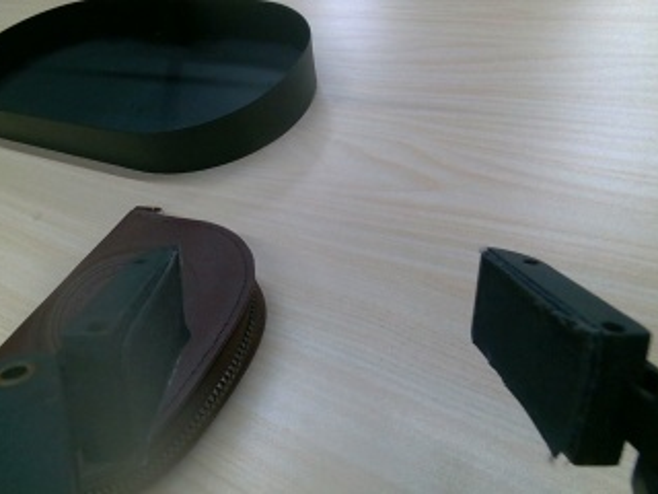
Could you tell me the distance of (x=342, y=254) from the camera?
0.670 feet

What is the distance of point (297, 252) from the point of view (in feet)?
0.680

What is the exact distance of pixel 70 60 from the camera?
36.8 centimetres

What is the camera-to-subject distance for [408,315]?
0.594 ft

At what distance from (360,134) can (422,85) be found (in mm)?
57

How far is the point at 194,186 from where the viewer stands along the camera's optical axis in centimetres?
24.5

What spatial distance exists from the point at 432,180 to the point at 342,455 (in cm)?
13.7

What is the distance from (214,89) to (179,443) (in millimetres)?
239

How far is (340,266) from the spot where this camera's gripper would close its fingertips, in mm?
87

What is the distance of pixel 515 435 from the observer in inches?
5.91

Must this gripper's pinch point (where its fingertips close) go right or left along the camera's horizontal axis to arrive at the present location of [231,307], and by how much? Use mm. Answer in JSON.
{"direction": "left", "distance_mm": 34}

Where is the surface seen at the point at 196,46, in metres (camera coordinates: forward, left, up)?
(0.349, 0.106, 0.161)

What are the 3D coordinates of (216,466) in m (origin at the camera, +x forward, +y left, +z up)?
(0.152, 0.039, -0.076)

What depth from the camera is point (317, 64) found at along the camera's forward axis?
12.22 inches

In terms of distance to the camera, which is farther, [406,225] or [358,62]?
[358,62]

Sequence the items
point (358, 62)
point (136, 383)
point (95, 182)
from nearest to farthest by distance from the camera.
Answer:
point (136, 383) < point (95, 182) < point (358, 62)

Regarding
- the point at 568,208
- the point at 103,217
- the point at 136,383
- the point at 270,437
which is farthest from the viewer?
the point at 103,217

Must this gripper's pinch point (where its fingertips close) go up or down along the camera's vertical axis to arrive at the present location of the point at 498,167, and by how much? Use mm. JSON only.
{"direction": "up", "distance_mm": 45}

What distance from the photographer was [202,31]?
347 millimetres

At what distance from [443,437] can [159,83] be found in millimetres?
298

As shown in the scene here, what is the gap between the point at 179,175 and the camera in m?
0.252

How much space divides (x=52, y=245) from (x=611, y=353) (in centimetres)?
24.8

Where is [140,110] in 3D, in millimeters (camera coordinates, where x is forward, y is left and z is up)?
(301, 131, 96)

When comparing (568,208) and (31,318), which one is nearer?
(31,318)

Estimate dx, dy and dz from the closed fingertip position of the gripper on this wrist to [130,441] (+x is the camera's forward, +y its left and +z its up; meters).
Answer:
(-0.040, 0.032, -0.027)

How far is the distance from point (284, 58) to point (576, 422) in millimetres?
299

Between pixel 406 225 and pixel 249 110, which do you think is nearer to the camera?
pixel 406 225
